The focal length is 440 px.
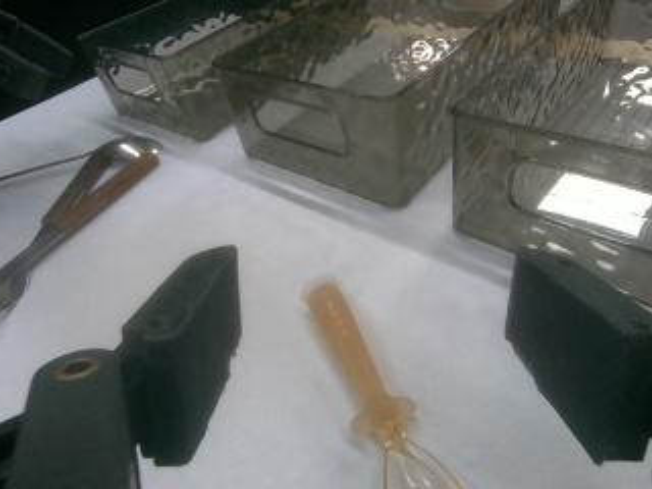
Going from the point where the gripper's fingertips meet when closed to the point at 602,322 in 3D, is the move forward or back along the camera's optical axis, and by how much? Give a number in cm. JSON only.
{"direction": "back", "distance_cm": 4.4}

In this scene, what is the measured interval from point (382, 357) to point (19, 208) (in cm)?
32.4

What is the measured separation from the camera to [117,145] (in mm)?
385

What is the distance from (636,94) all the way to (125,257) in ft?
1.270

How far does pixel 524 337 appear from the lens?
0.300ft

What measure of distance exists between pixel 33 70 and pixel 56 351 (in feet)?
0.624

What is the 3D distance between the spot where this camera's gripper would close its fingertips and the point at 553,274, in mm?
44

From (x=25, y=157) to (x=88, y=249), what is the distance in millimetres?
191

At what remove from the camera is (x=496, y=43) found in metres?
0.298

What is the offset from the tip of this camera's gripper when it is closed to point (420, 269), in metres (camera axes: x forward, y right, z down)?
(0.131, 0.041, 0.007)

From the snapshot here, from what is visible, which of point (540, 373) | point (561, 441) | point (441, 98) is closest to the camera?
point (540, 373)

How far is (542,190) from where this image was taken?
254 mm

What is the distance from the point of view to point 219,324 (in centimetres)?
8.5

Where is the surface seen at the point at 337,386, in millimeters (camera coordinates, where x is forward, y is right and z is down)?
(202, 5, 65)

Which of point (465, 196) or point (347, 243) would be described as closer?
point (465, 196)

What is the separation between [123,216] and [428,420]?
258mm

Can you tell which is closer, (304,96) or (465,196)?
(465,196)

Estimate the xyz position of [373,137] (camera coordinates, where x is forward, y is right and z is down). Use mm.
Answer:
(252, 27, -61)

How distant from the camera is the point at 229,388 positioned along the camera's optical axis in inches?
8.28

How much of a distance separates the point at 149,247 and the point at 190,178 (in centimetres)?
7.7

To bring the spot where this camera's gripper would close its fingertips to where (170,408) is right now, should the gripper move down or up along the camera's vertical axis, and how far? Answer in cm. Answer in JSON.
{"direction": "down", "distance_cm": 1.8}

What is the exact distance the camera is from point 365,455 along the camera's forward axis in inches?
7.00

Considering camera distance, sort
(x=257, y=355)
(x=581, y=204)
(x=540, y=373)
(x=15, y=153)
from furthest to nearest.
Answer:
(x=15, y=153) > (x=581, y=204) > (x=257, y=355) > (x=540, y=373)

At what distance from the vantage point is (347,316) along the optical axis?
0.213 m

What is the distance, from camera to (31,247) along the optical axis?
1.014 feet

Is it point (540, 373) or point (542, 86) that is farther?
point (542, 86)

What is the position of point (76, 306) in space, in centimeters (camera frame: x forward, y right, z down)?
(26.8, -15.0, 3.7)
